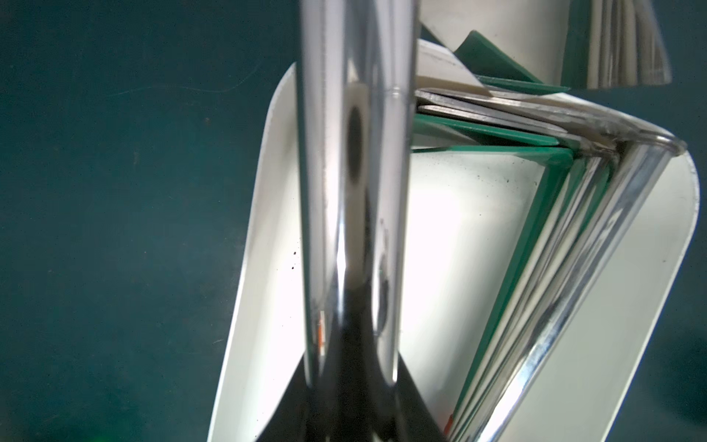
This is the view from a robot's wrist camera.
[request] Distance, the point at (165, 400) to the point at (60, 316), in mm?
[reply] Around 102 millimetres, point to point.
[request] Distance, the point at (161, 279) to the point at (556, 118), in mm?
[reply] Around 286 millimetres, point to point.
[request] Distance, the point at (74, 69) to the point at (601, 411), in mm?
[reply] Around 418 millimetres, point to point.
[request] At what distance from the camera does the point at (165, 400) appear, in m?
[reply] The point at (165, 400) sits about 0.210 metres away.
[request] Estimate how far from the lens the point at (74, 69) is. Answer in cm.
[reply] I'd say 16.8 centimetres.
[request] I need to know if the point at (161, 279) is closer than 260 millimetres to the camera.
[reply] Yes.
